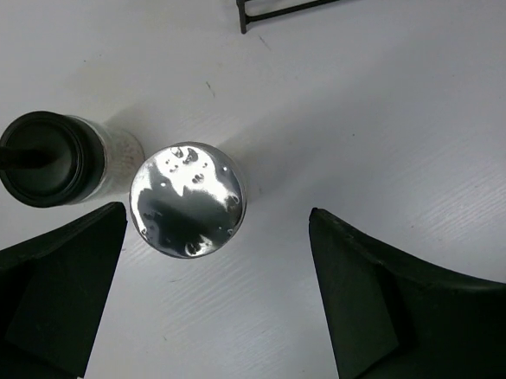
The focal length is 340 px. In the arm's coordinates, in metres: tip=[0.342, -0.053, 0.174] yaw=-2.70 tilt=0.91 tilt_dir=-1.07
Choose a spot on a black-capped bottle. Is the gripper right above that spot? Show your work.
Black-capped bottle: at (46, 158)
Going straight down, the gripper lands at: (219, 209)
Gap right in the picture ~ -0.111 m
Gap up in the picture ~ 0.027 m
Picture right, in the arm's axes = (cos(yaw), sin(yaw)) = (cos(-2.70), sin(-2.70)) = (-0.904, -0.427)
Picture up, in the arm's axes = (-sin(yaw), cos(yaw)) = (0.427, -0.904)
Move = gap right * picture right + gap up * picture up = -0.111 * (-0.904, -0.427) + 0.027 * (0.427, -0.904) = (0.112, 0.023) m
Goal = tip + move = (0.342, -0.053) + (0.112, 0.023) = (0.454, -0.030) m
Length of the move = sqrt(0.112**2 + 0.023**2) = 0.114 m
Lined up (within 0.02 m)? 0.114 >= 0.02, so no
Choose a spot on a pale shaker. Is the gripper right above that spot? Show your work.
Pale shaker: at (187, 198)
Going straight down, the gripper lands at: (219, 209)
Gap right in the picture ~ -0.016 m
Gap up in the picture ~ 0.005 m
Picture right, in the arm's axes = (cos(yaw), sin(yaw)) = (cos(-2.70), sin(-2.70)) = (-0.904, -0.427)
Picture up, in the arm's axes = (-sin(yaw), cos(yaw)) = (0.427, -0.904)
Move = gap right * picture right + gap up * picture up = -0.016 * (-0.904, -0.427) + 0.005 * (0.427, -0.904) = (0.017, 0.002) m
Goal = tip + move = (0.342, -0.053) + (0.017, 0.002) = (0.359, -0.051) m
Length of the move = sqrt(0.017**2 + 0.002**2) = 0.017 m
Lined up (within 0.02 m)? 0.017 < 0.02, so yes
